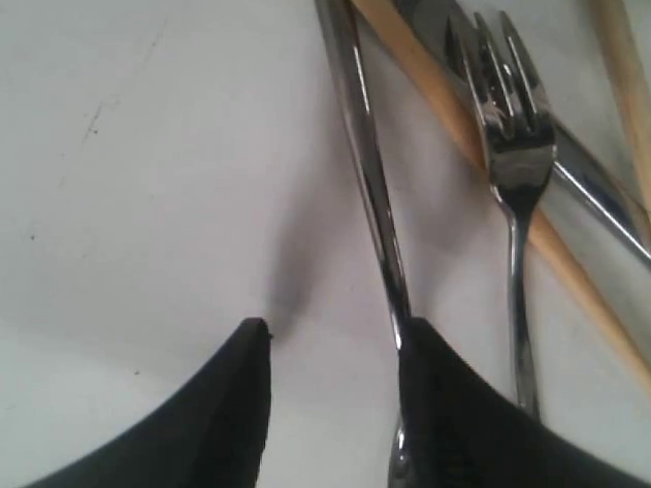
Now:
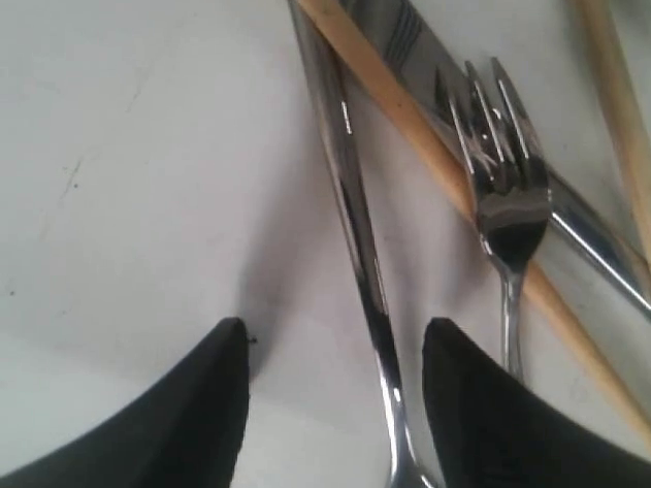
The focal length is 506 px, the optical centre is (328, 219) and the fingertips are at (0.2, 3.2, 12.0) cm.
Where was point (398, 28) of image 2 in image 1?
out of view
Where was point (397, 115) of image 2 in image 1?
[411, 64]
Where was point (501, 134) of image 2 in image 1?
[511, 89]
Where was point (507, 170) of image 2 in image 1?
[516, 123]
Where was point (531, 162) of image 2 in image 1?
[539, 116]
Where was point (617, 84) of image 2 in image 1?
[619, 35]
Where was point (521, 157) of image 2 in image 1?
[530, 111]
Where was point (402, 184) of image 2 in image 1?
[413, 134]
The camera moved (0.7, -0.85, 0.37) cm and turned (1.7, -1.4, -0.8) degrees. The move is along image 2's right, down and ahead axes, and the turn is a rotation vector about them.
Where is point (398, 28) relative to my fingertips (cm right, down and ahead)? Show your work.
Same point in image 1: out of view, so can't triangulate
Depth ~ 11.9 cm
Right of the camera = (x - centre x) * depth / focal length = (398 - 328) * 11.9 / 506 = 1.6 cm
Down from the camera = (y - centre y) * depth / focal length = (28 - 219) * 11.9 / 506 = -4.5 cm
Offset = (right, down, depth) - fingertips = (1.6, -4.5, 11.9) - (0.2, 3.2, 12.0) = (1.4, -7.7, -0.1) cm
If I closed now, would that point be between the fingertips? no
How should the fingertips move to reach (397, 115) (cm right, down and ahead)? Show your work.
Same point in image 1: (411, 64)
Lens distortion: small
With the camera's turn undone = (411, 64) rotated by (-1.7, 1.4, 0.8) degrees = (425, 81)
Parallax in y = 81 - 115 = -34 px
Pixels from centre = 81 - 219 = -138 px
Depth = (focal length * move down - pixels from centre * move ahead) / parallax = (506 * (-0.85) - (-138) * 0.37) / (-34) = (-430.1 - (-51.06)) / (-34) = -379.04 / (-34) = 11.1 cm
Right of the camera = (x - centre x) * depth / focal length = (397 - 328) * 11.1 / 506 = 1.5 cm
Down from the camera = (y - centre y) * depth / focal length = (115 - 219) * 11.1 / 506 = -2.3 cm
Offset = (right, down, depth) - fingertips = (1.5, -2.3, 11.1) - (0.2, 3.2, 12.0) = (1.3, -5.5, -0.9) cm
If I closed now, would that point be between the fingertips? no
